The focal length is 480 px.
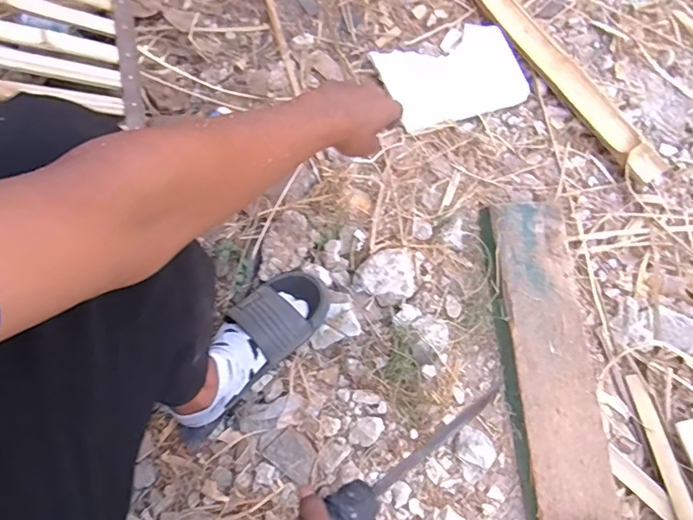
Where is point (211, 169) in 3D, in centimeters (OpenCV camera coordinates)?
(-7.6, -5.1, 27.0)

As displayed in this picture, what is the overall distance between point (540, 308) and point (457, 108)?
36.7cm

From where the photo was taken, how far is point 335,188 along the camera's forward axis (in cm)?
77.5

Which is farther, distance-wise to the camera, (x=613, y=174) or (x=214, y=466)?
(x=613, y=174)

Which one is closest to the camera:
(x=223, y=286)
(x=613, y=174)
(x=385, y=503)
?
(x=385, y=503)

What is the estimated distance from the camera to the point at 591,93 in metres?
0.805

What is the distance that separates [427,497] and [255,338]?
0.323m

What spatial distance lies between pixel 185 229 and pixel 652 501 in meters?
0.731

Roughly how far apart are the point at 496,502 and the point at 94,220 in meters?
0.670

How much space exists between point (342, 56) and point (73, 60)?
1.450 feet

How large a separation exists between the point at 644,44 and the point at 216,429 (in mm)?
1003

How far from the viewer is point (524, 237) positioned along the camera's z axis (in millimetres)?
712

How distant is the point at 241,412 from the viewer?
2.283ft

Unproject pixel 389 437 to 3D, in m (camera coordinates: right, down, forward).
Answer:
(0.060, 0.253, 0.681)

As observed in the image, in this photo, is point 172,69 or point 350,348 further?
point 172,69

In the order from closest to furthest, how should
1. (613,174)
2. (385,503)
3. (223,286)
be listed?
(385,503), (223,286), (613,174)

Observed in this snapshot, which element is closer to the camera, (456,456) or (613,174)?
(456,456)

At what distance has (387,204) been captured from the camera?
30.26 inches

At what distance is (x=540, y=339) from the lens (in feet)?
2.223

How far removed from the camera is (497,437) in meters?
0.685

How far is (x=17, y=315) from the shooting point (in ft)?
0.612

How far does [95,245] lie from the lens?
0.672ft

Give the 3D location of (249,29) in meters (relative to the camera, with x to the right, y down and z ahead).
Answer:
(-0.182, -0.434, 0.900)
